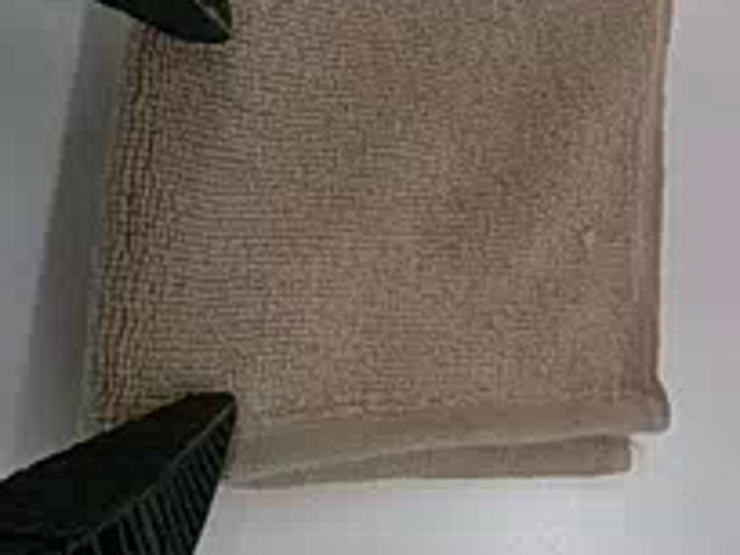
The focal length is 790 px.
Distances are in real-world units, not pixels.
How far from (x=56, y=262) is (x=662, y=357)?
0.611ft

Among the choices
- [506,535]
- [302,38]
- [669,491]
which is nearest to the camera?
[302,38]

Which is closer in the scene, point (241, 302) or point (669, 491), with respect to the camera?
point (241, 302)

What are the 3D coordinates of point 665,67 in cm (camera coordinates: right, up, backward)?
(10.3, 7.4, -25.9)

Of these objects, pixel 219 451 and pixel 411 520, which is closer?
pixel 219 451

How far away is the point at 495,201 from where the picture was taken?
8.93 inches

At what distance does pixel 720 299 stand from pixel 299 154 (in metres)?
0.168

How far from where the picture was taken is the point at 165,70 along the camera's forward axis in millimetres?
191

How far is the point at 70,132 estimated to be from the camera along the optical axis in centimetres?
19.2

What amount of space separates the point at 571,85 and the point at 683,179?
6.4 centimetres

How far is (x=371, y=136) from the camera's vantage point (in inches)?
8.34

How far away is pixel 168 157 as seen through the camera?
0.190 m

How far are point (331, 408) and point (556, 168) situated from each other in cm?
9.6

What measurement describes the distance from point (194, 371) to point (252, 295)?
0.021 meters

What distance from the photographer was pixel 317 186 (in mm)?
205

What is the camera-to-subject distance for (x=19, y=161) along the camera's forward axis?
188 millimetres

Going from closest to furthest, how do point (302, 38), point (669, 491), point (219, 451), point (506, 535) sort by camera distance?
point (219, 451) < point (302, 38) < point (506, 535) < point (669, 491)

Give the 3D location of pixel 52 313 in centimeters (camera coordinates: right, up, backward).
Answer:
(-6.8, -0.7, -19.1)

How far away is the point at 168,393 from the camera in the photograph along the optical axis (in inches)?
7.62

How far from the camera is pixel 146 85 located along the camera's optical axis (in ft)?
0.622

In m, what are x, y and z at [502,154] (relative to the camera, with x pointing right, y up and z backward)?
(0.039, 0.036, -0.228)

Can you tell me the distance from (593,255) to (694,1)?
0.365 feet

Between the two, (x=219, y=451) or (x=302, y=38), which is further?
(x=302, y=38)
